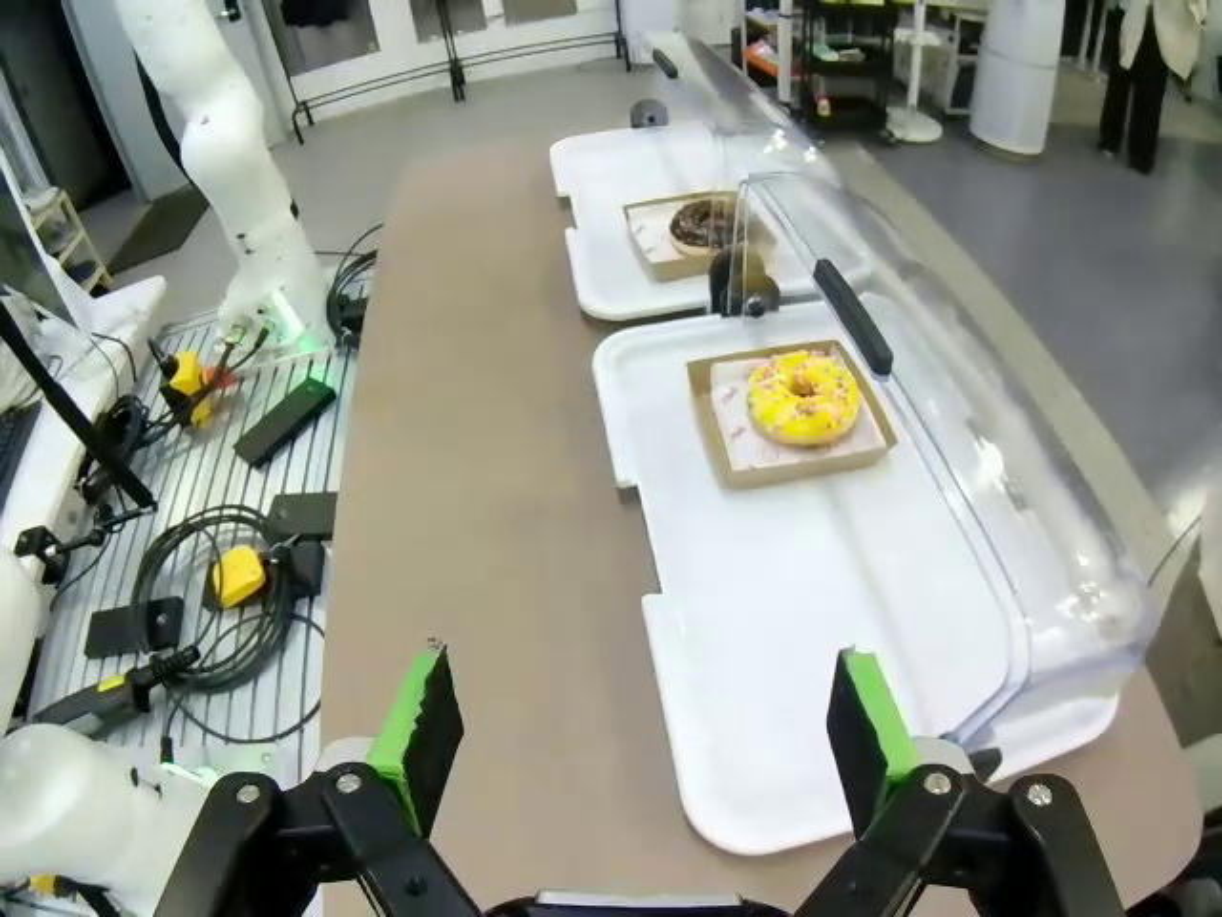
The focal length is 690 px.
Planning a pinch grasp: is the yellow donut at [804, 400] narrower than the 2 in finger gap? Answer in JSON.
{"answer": false}

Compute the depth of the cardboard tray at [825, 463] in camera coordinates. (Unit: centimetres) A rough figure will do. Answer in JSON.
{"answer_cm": 52}

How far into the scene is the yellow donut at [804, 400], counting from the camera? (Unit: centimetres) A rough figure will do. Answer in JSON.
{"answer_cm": 54}

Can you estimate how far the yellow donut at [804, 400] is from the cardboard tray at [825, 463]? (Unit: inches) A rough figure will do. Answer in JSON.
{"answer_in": 2}

